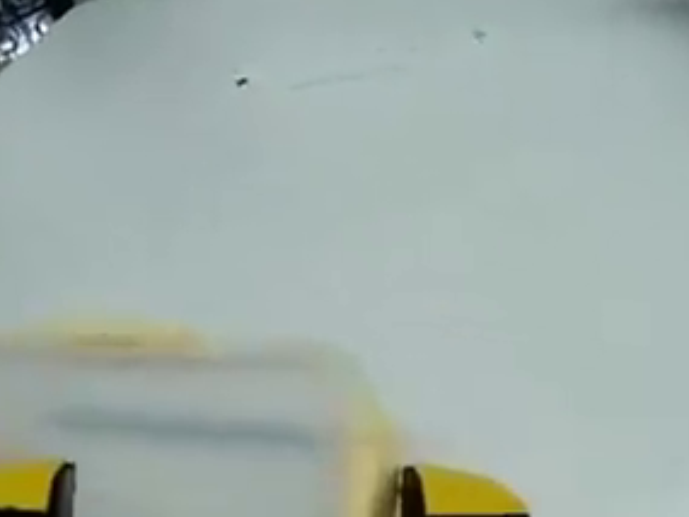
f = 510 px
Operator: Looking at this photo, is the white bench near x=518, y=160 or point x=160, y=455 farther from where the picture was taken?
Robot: the white bench near x=518, y=160
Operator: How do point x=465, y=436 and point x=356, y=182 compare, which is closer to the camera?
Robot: point x=465, y=436
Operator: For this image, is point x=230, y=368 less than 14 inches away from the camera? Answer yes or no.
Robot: yes
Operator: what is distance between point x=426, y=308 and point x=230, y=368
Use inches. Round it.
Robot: 4 inches
